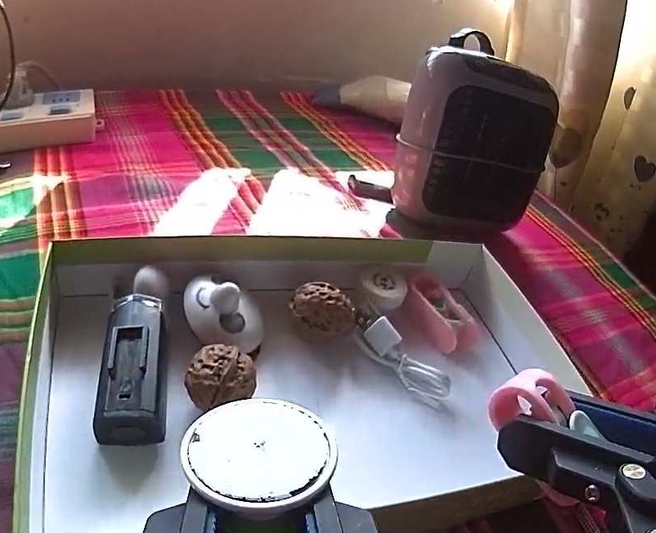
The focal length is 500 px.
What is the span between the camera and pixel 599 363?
29.7 cm

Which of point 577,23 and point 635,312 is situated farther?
point 577,23

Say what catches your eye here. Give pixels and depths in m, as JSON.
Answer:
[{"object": "white round lid", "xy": [258, 452], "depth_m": 0.099}, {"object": "shallow box", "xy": [32, 404], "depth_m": 0.147}, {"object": "pink clip", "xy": [523, 396], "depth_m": 0.149}]

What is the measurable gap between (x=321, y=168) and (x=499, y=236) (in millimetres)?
156

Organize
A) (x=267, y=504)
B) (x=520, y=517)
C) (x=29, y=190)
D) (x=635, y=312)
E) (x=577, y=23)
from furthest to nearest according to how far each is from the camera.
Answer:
(x=577, y=23) > (x=635, y=312) > (x=29, y=190) > (x=520, y=517) > (x=267, y=504)

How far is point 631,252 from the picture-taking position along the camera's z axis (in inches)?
37.68

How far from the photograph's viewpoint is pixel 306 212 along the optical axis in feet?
1.138

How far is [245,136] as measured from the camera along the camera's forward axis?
0.440 metres

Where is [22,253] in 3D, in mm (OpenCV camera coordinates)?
(-169, -12, 245)

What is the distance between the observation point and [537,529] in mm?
188

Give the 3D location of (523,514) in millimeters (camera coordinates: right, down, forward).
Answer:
(91, 106, 193)

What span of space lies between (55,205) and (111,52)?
0.917 ft

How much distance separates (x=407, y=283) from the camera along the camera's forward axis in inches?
10.82

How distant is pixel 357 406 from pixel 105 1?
483 mm

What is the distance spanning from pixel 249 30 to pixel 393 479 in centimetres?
51.5

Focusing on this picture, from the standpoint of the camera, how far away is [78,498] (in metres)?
0.148

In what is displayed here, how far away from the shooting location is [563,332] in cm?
31.4

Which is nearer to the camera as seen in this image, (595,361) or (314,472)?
(314,472)
